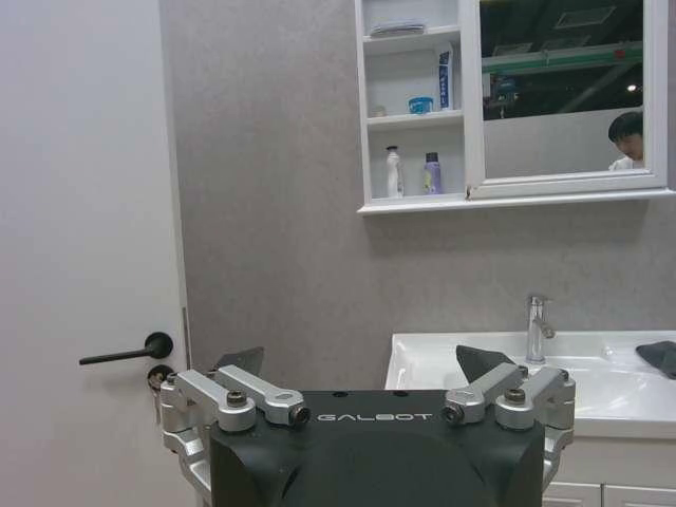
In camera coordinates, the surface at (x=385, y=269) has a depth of 27.8 centimetres.
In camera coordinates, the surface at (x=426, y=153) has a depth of 26.4 centimetres.
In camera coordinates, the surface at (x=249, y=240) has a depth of 29.2 centimetres.
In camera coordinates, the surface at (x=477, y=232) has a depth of 26.3 centimetres.
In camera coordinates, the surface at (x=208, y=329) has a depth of 29.8 centimetres.
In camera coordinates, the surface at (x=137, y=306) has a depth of 21.4 centimetres.
